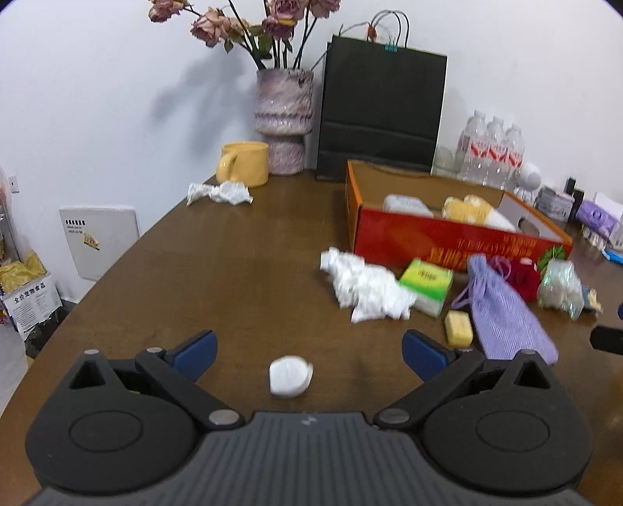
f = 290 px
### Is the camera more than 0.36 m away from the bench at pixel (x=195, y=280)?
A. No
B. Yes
A

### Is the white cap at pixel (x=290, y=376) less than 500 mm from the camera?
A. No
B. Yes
B

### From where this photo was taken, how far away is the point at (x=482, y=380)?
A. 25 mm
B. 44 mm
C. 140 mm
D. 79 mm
D

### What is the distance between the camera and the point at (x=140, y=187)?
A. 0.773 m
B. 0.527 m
A

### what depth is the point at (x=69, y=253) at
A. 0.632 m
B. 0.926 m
B

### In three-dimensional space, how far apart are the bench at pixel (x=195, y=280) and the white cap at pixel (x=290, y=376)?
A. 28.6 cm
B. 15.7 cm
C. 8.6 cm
B

